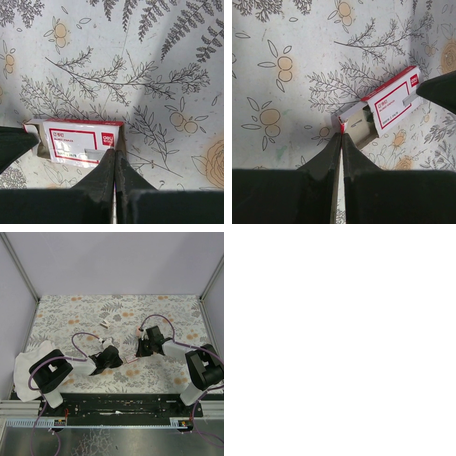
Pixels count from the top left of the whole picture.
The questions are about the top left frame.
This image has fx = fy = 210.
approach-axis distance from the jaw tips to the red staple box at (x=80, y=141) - 1.2 centimeters
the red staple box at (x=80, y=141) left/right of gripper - Left
